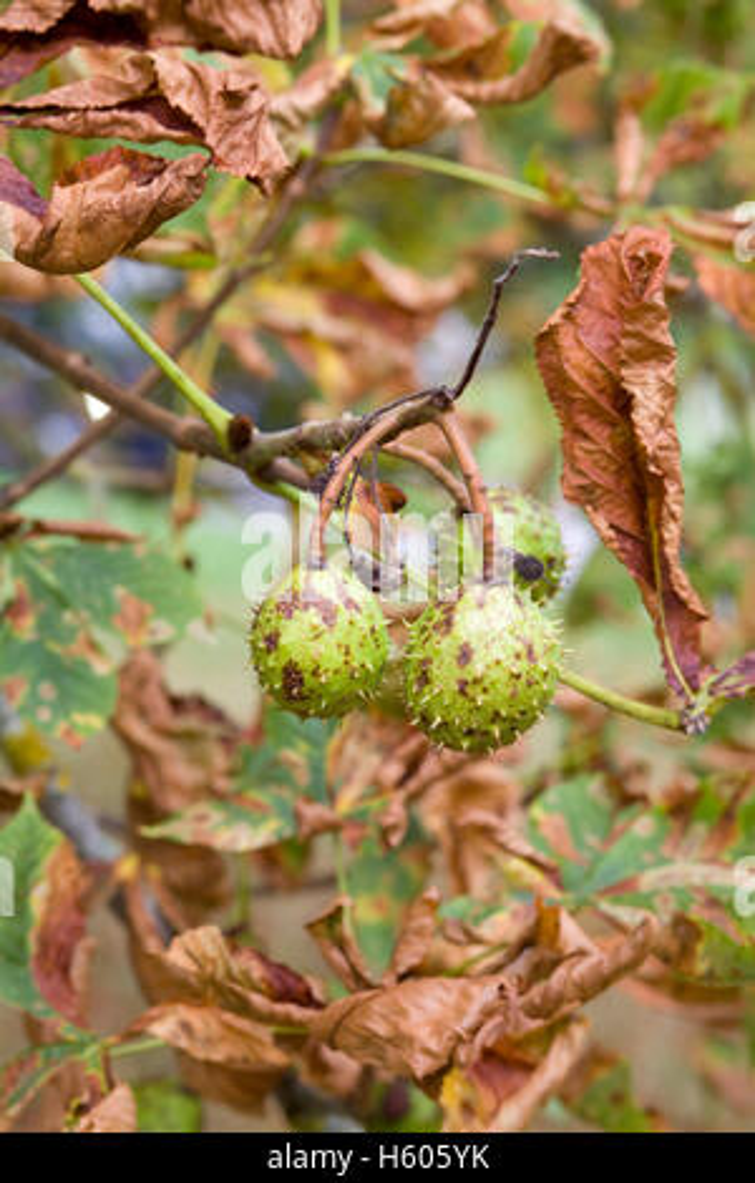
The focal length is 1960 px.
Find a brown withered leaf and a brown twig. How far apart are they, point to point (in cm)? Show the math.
Brown withered leaf: at (627, 429), depth ≈ 57.4 cm
Brown twig: at (471, 487), depth ≈ 53.2 cm
Offset across the image ≈ 5.1 cm
Depth offset = 57.4 - 53.2 = 4.2 cm
Distance = √(offset across the image² + depth offset²) = √(5.1² + 4.2²) = 6.6 cm
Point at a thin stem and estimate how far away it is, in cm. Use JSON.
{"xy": [444, 169], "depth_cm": 75.6}
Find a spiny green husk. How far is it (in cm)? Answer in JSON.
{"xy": [481, 668], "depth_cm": 53.4}
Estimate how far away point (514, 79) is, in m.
0.71
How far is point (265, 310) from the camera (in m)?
0.97
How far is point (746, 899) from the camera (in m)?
0.65
